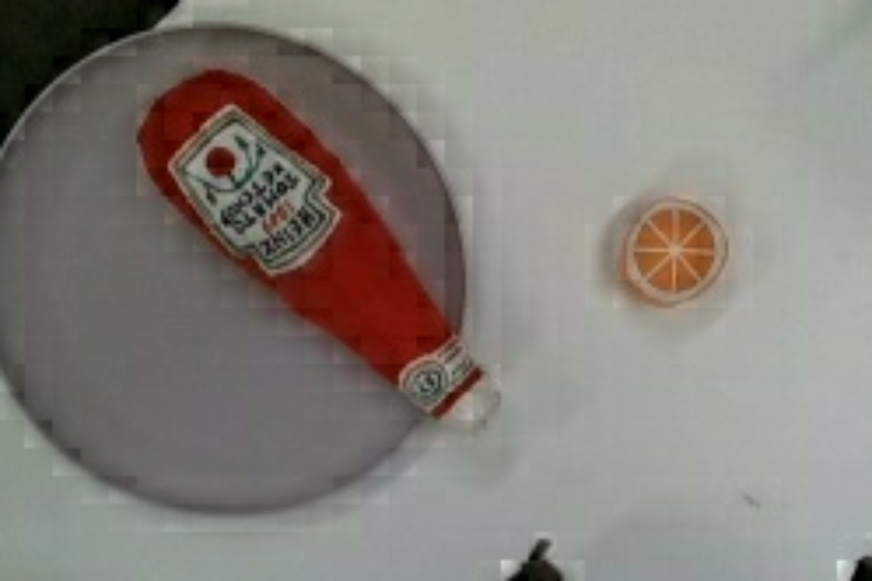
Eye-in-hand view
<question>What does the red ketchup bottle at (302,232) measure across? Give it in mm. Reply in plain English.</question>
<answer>The width across the red ketchup bottle at (302,232) works out to 62 mm.</answer>
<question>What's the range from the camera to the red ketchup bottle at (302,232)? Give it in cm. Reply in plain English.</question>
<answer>The red ketchup bottle at (302,232) appears at a camera distance of 52.1 cm.</answer>
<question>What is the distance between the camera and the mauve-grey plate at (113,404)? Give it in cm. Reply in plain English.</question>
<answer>The range from the camera to the mauve-grey plate at (113,404) is 54.6 cm.</answer>
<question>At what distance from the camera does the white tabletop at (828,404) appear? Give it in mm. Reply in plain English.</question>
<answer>The white tabletop at (828,404) sits 575 mm from the camera.</answer>
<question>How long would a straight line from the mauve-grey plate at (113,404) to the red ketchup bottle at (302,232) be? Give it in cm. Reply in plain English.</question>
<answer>A string stretched from the mauve-grey plate at (113,404) to the red ketchup bottle at (302,232) would measure 13.3 cm.</answer>
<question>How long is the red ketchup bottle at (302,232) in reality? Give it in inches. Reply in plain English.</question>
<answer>The span of the red ketchup bottle at (302,232) along its longest direction is 8.7 in.</answer>
